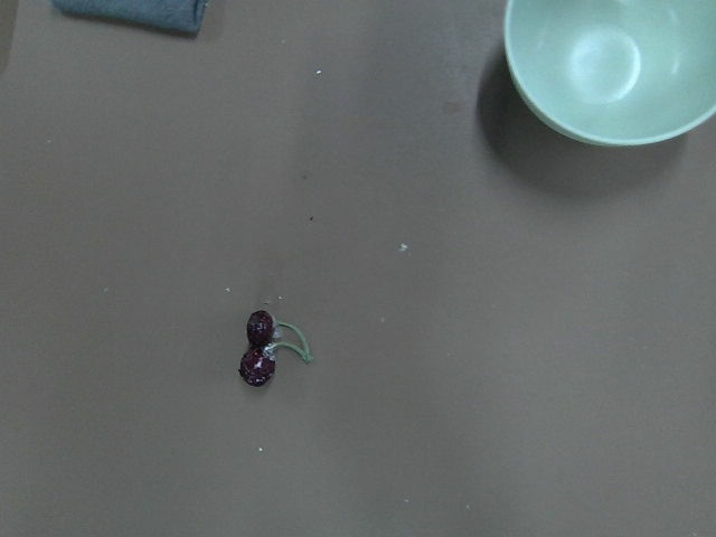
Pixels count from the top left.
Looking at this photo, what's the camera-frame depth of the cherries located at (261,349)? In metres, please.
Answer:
0.355
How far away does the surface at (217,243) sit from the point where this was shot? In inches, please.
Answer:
14.8
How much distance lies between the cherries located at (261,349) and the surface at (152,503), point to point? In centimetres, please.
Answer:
14.9
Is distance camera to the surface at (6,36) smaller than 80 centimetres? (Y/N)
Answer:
Y
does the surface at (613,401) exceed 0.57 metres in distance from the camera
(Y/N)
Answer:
N
